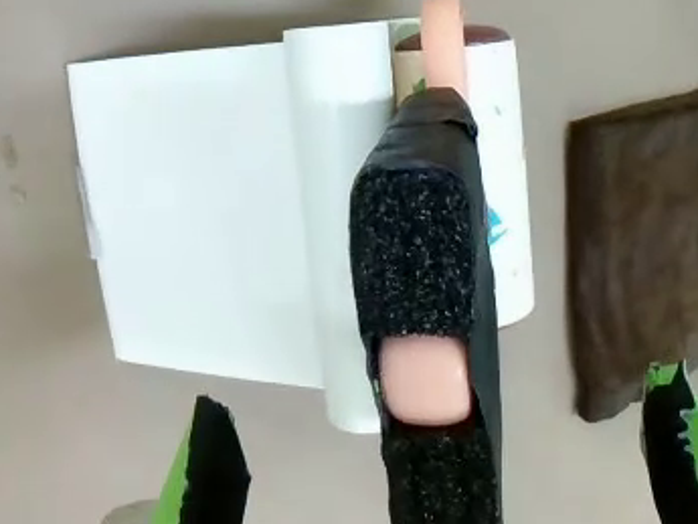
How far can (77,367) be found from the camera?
245mm

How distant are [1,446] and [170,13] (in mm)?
163

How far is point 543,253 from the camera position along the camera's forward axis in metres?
0.344

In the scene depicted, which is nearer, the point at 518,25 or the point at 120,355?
the point at 120,355

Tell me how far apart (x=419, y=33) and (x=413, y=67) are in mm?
17

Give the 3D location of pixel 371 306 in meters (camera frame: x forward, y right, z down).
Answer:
(0.119, 0.004, 0.007)

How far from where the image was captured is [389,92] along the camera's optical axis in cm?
17.5

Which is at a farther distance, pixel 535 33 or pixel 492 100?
pixel 535 33

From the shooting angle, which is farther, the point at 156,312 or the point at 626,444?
the point at 626,444

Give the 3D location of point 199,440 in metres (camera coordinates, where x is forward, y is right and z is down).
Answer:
(0.127, -0.027, 0.032)

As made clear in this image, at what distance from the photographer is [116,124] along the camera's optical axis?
217 mm

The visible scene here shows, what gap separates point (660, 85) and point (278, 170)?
262 millimetres

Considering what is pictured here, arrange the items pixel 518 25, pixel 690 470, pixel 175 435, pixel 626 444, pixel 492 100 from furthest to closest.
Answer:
pixel 626 444, pixel 518 25, pixel 175 435, pixel 492 100, pixel 690 470

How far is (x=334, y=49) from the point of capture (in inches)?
6.63

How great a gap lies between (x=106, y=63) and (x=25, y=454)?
0.140 metres

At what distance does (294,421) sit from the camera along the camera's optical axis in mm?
295

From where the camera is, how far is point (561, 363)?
0.369 metres

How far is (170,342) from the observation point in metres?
0.235

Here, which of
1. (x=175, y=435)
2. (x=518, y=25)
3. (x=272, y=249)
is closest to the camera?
(x=272, y=249)

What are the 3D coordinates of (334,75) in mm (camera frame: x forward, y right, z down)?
(170, -4, -44)

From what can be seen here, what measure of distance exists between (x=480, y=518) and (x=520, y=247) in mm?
136

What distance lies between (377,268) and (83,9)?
0.159 m

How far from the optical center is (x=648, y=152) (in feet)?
1.158
